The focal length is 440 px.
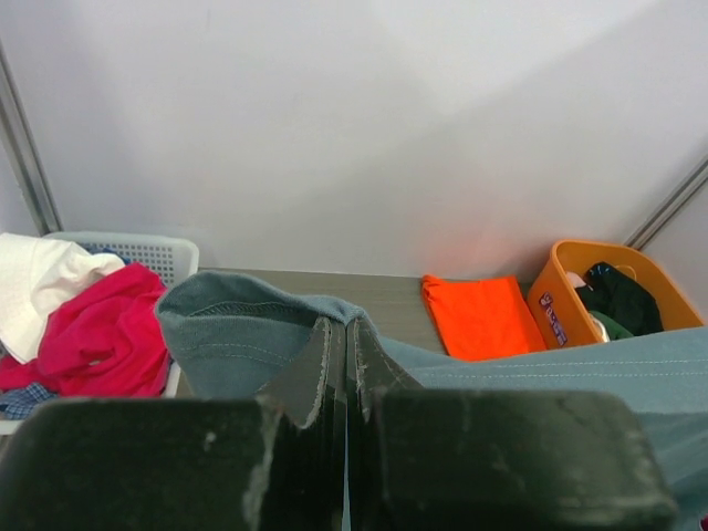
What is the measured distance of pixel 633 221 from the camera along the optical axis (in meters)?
0.96

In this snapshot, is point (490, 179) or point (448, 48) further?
point (490, 179)

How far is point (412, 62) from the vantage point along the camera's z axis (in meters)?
0.63

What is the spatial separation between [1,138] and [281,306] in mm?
648

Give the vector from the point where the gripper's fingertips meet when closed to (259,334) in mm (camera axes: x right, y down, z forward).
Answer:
(-37, 10, 32)

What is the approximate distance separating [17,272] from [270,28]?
0.48m

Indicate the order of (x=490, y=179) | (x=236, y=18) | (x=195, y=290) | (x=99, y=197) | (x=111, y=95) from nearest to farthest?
(x=195, y=290)
(x=236, y=18)
(x=111, y=95)
(x=99, y=197)
(x=490, y=179)

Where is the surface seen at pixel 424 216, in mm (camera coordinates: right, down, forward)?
(137, -102, 862)

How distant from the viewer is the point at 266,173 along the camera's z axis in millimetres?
740

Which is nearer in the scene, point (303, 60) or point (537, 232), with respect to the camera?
point (303, 60)

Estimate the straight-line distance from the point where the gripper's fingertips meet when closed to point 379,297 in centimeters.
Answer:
78.7

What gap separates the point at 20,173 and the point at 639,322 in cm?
114.6

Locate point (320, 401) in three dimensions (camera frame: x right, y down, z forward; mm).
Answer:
(-6, 23, 74)

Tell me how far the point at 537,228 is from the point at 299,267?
20.38 inches

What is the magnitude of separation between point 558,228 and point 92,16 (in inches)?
35.47

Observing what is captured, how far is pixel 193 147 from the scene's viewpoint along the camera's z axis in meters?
0.69

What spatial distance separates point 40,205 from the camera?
2.294 feet

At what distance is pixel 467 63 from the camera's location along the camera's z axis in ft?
2.12

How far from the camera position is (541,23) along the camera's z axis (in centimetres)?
61.7

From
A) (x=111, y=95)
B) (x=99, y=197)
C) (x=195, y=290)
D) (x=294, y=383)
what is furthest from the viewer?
(x=99, y=197)

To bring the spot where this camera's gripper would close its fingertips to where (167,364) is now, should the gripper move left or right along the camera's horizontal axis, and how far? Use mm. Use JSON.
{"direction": "left", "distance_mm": 256}

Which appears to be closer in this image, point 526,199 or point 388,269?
point 526,199

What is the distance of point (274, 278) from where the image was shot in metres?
0.91

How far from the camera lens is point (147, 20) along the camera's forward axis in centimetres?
54.9

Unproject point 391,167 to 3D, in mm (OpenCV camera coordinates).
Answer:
(63, -177, 767)

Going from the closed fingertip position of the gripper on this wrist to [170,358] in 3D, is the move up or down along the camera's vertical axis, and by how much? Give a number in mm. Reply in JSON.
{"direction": "down", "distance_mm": 110}

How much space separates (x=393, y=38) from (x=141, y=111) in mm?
380
